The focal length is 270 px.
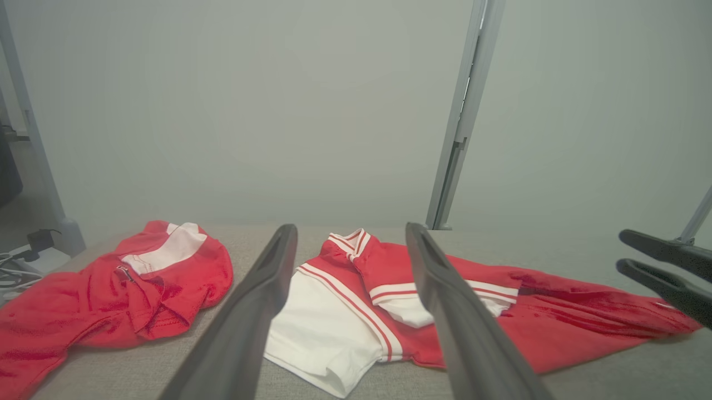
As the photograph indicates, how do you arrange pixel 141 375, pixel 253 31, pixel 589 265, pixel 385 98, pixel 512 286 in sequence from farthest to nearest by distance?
pixel 385 98 > pixel 253 31 > pixel 589 265 > pixel 512 286 > pixel 141 375

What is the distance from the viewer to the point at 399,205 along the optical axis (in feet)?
2.450

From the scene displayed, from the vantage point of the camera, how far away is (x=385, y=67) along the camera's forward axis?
1.962ft

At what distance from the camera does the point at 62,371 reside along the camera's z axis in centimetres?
19.7

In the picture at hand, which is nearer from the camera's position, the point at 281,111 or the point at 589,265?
the point at 589,265

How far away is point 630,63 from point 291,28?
83.1cm

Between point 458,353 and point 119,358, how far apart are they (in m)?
0.280

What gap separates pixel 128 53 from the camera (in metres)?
0.507

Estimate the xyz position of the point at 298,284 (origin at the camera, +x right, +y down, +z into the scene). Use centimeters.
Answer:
(-6.2, 10.1, 30.8)

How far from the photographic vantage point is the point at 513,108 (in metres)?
0.675

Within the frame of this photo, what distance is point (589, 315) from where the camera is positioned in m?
0.268

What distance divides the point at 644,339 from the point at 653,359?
20 mm

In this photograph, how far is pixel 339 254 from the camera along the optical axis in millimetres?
346

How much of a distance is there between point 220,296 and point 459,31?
664mm

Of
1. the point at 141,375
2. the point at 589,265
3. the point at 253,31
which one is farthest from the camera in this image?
the point at 253,31

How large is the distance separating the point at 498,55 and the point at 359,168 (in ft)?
1.366

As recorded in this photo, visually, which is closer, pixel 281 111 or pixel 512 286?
pixel 512 286

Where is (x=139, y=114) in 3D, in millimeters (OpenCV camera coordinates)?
(-444, -166, 555)

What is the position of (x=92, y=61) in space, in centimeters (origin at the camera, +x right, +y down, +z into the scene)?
(-50.6, -25.7, 50.2)

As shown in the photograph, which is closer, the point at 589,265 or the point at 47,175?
the point at 589,265

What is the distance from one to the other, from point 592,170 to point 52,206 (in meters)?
1.413

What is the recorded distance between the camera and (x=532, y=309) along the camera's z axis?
0.871 ft

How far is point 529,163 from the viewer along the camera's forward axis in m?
0.743
